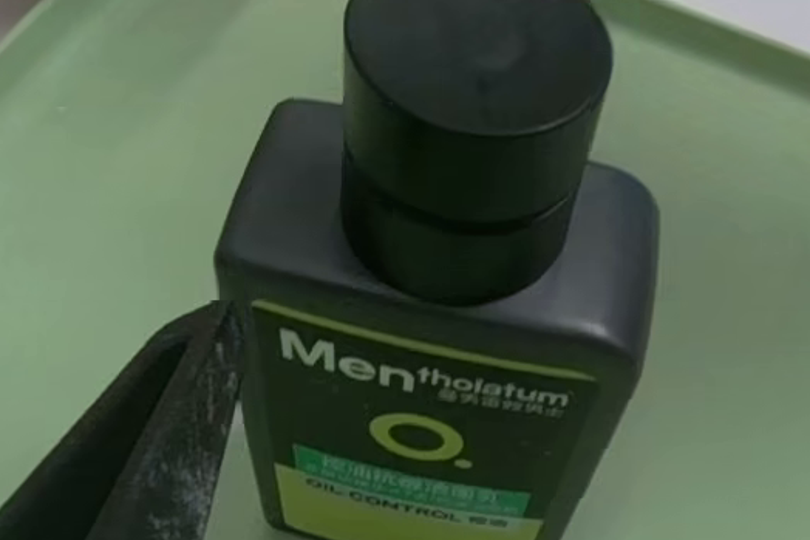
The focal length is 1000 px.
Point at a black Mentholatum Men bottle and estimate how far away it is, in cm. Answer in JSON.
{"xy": [435, 243], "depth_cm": 12.7}
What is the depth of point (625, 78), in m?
0.313
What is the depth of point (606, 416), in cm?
15.5
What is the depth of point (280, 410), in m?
0.167
